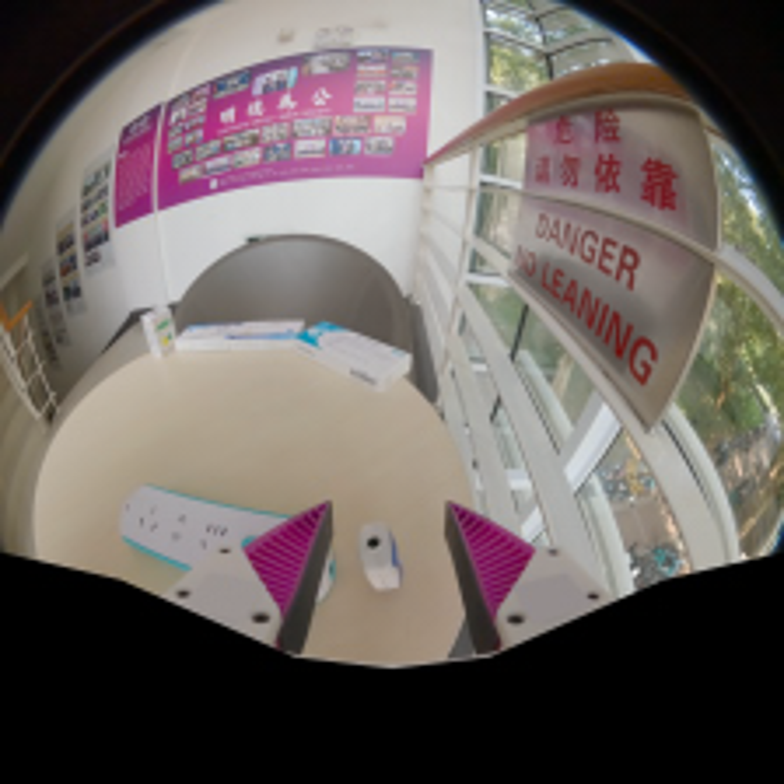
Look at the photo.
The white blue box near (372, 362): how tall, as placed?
~25 mm
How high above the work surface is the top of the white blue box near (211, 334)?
~17 mm
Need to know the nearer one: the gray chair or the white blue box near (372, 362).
the white blue box
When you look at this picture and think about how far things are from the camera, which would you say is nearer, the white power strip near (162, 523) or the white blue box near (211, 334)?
the white power strip
